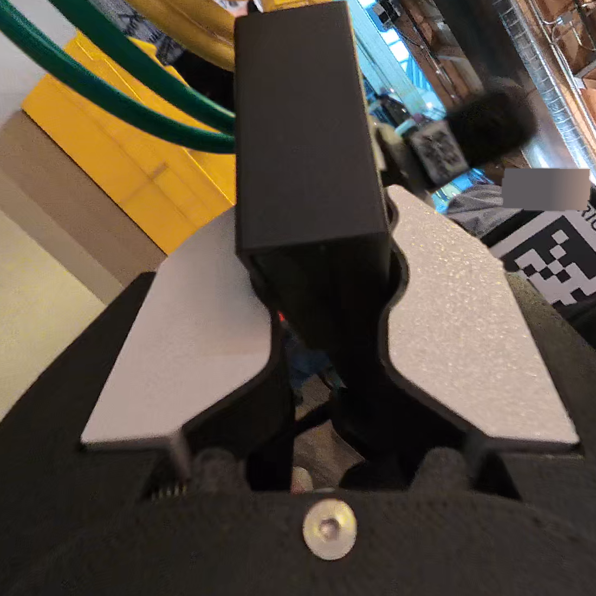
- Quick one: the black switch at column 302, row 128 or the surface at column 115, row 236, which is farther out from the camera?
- The surface at column 115, row 236.
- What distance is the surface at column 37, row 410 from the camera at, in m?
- ~0.073 m.
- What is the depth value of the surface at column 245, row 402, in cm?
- ~7.2 cm.
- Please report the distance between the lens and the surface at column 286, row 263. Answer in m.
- ~0.080 m.
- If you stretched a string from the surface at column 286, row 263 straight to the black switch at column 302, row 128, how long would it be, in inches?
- ~1.0 in.
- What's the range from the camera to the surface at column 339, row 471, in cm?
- ~194.2 cm.
